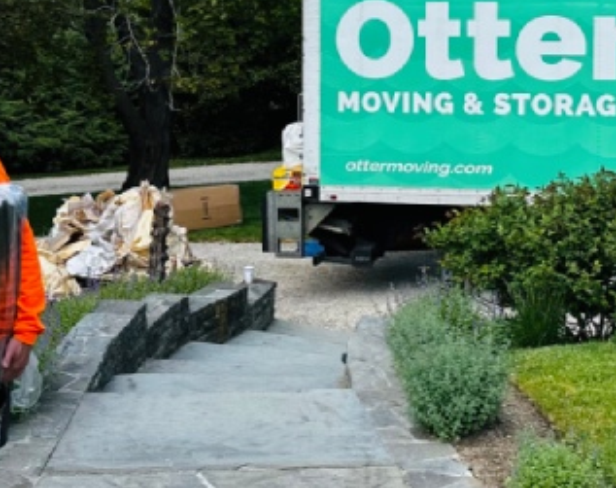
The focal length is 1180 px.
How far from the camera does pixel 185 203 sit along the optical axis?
61.6 feet

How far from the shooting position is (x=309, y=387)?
727cm

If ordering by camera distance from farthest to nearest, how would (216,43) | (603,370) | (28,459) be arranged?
(216,43)
(603,370)
(28,459)

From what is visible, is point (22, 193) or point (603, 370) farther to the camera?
point (603, 370)

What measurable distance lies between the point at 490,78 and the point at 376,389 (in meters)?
6.59

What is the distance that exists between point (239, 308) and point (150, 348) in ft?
8.98

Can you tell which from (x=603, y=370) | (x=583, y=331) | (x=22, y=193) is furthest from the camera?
(x=583, y=331)

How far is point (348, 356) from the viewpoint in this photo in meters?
6.84

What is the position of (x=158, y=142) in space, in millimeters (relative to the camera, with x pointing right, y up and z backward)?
(-2499, 1688, -19491)

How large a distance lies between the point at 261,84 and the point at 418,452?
93.2 ft

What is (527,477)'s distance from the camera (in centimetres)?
449

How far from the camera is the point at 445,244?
26.0ft

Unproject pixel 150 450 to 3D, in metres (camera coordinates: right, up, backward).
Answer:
(-0.70, -0.91, -5.18)

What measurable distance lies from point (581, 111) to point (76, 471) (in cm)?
830

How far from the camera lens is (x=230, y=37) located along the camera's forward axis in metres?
18.1

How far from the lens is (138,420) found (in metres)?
5.64

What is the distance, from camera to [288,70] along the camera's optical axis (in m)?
28.8

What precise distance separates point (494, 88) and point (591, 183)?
4236mm

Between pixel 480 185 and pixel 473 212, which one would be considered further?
pixel 480 185

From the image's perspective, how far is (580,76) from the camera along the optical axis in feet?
39.0

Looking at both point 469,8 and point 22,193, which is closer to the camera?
point 22,193

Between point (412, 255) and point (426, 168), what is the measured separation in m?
4.05

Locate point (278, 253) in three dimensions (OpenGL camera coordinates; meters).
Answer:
(-0.32, -0.10, -12.82)
